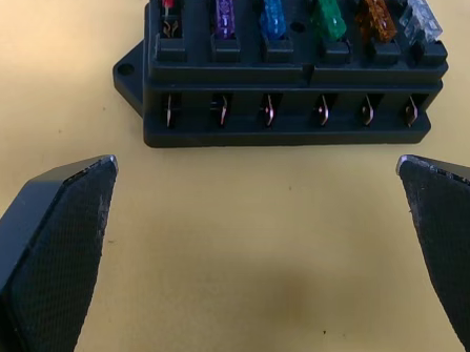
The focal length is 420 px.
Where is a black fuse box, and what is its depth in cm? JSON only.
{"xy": [301, 87], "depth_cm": 13.5}
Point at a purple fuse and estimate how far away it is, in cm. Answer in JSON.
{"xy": [224, 32], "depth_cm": 12.5}
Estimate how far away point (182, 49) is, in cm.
12.1
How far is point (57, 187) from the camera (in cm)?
7.4
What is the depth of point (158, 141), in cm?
13.9
